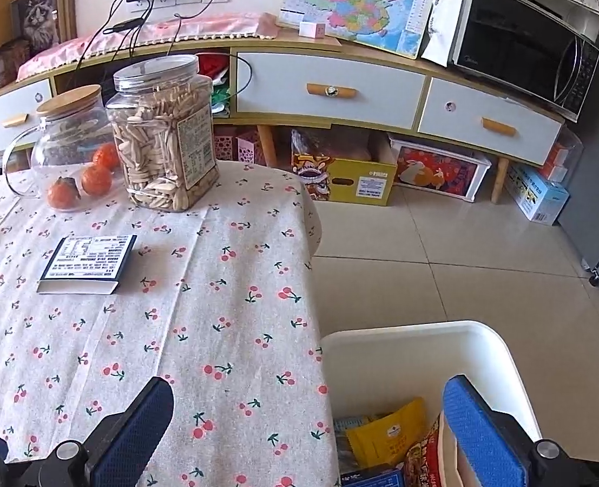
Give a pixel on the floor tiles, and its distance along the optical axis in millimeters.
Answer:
(499, 277), 756 millimeters

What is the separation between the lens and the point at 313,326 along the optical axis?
0.250 m

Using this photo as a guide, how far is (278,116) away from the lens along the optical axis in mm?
829

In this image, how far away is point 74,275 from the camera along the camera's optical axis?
238 millimetres

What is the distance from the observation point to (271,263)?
11.63 inches

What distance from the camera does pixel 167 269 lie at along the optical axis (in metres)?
0.272

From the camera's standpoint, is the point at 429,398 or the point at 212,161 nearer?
the point at 212,161

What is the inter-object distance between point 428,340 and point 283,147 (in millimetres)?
751

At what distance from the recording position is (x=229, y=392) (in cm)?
20.1

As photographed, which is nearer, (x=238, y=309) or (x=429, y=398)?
(x=238, y=309)

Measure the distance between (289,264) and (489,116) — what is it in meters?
0.821

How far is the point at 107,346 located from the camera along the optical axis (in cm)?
21.3

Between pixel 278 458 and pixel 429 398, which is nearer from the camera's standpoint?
pixel 278 458

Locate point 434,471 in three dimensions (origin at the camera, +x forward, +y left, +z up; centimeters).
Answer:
(30.4, -16.2, -26.5)

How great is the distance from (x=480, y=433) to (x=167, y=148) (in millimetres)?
315

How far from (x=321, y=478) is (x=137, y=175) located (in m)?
0.317

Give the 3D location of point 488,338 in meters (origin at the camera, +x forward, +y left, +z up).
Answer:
(0.308, -0.204, -0.097)

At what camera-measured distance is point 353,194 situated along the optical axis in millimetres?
891
